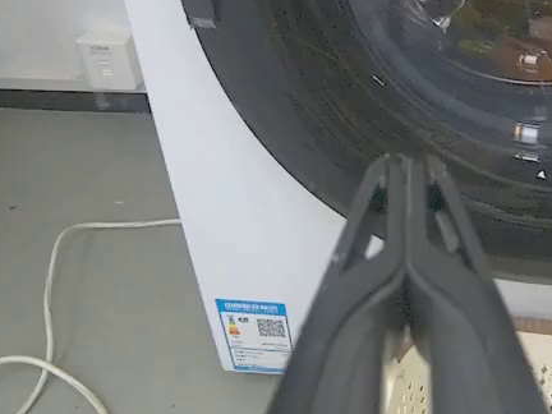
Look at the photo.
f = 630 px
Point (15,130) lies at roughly 125.8 centimetres from the camera.
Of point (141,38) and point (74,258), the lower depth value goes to point (141,38).
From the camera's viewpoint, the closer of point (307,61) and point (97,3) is point (307,61).
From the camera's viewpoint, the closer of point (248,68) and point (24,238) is point (248,68).
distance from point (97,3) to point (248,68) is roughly 78.2 centimetres
